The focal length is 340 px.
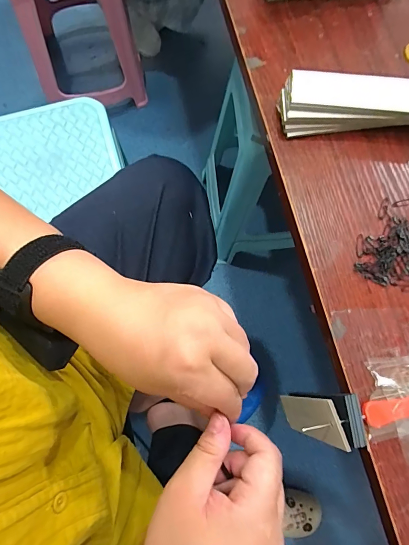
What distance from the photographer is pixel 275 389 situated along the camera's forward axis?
937 millimetres

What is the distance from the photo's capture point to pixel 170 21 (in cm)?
107.3

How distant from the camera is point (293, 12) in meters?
0.347

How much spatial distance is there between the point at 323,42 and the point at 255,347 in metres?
0.786

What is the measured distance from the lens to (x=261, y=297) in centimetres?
103.0

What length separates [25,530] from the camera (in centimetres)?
17.5

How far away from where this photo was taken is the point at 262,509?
0.176 metres

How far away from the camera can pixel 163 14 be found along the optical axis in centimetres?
103.9

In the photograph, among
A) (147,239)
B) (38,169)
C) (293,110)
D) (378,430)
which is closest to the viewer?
(378,430)

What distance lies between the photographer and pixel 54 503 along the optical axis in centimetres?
20.5

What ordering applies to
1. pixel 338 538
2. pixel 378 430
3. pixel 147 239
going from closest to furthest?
pixel 378 430 < pixel 147 239 < pixel 338 538

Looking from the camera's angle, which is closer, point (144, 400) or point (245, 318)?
point (144, 400)

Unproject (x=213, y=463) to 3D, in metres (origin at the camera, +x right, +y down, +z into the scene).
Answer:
(0.005, 0.119, 0.200)

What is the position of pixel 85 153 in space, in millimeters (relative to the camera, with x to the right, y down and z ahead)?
(-212, -206, 612)

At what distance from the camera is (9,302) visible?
22.8cm

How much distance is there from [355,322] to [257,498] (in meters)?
0.135

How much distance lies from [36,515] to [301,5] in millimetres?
468

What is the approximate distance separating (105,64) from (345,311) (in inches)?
54.51

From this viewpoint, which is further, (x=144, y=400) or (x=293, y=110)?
(x=144, y=400)

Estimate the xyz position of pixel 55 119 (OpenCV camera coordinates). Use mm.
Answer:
(-273, -274, 633)

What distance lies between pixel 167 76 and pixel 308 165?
1.135 m

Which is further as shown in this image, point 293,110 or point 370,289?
point 293,110

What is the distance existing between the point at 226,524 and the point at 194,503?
21 millimetres
